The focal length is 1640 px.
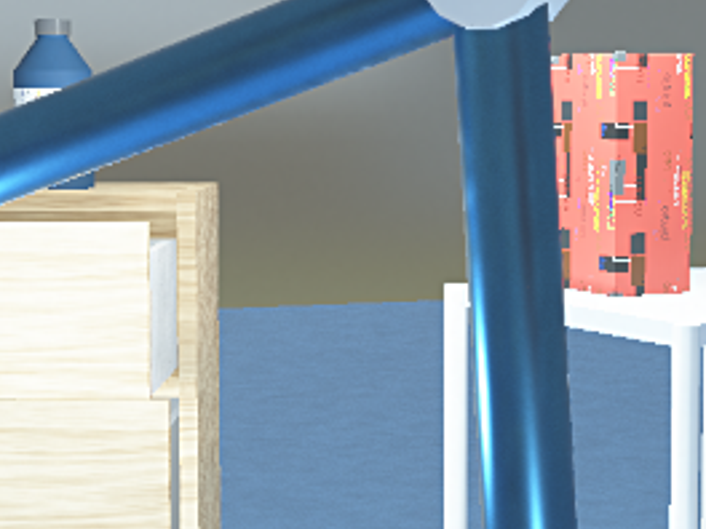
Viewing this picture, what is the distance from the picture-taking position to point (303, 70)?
28.85 inches

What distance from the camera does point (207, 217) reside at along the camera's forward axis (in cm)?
140.2

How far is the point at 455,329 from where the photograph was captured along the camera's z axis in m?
1.194

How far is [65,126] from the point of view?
2.530 ft

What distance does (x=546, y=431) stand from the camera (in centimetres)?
70.8

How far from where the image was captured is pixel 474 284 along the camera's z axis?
713 mm

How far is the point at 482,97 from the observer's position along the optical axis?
2.292 ft
